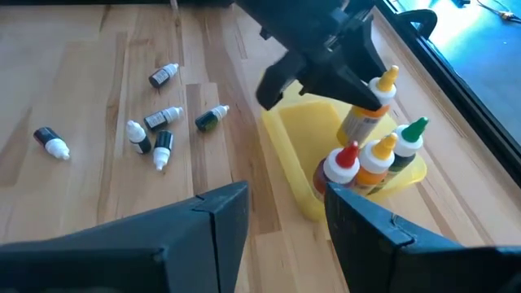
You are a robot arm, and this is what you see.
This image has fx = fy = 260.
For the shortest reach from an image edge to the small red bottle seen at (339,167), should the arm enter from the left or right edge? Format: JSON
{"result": "right"}

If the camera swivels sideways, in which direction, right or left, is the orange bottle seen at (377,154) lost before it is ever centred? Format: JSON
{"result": "left"}

